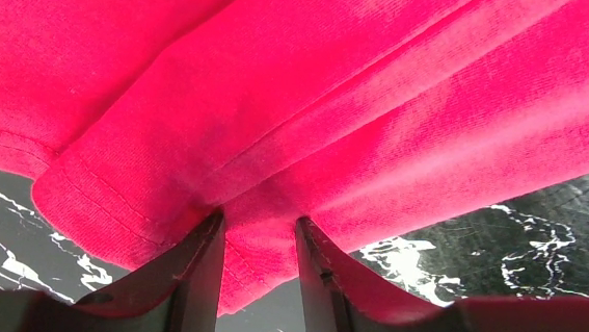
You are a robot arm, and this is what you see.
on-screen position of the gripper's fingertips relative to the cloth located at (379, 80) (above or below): Below.
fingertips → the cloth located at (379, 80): 69 mm.
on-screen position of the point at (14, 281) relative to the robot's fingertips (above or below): Below.
